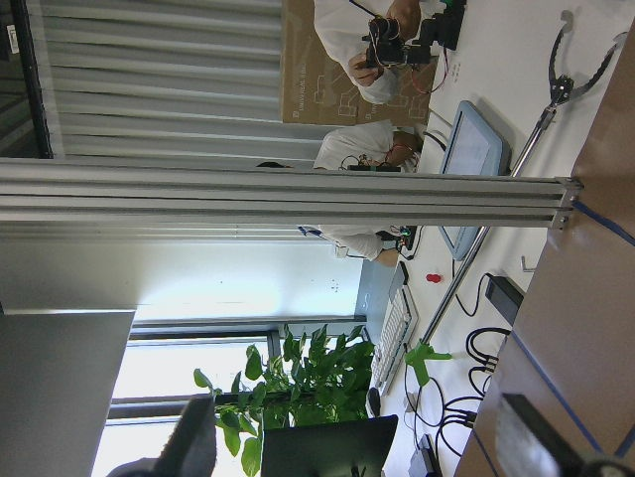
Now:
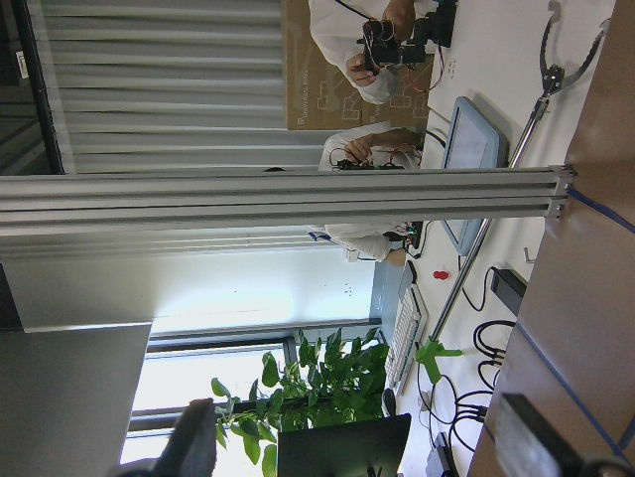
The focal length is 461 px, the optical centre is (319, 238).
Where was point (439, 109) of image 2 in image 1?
[440, 112]
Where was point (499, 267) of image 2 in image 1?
[495, 274]
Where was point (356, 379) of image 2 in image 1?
[340, 375]
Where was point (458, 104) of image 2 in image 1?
[462, 108]
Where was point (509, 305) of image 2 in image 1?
[503, 313]
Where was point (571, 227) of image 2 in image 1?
[575, 239]
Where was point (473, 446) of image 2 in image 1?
[460, 451]
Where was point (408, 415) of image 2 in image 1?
[395, 417]
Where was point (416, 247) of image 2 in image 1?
[409, 249]
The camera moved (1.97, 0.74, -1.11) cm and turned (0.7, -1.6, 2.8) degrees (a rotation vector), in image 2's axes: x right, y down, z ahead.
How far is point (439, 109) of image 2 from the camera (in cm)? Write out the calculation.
In image 1: (440, 112)
Lens distortion: small
Without the rotation = (440, 112) rotated by (-0.7, 1.6, -2.8) degrees = (447, 111)
Parallax in x = 447 - 439 = 8 px, too small to triangulate
Depth by eye ~ 117.4 cm
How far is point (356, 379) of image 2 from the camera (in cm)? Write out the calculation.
In image 1: (340, 375)
Lens distortion: small
Without the rotation = (340, 375) rotated by (-0.7, 1.6, -2.8) degrees = (360, 380)
Parallax in x = 360 - 356 = 4 px, too small to triangulate
Depth by eye ~ 309.7 cm
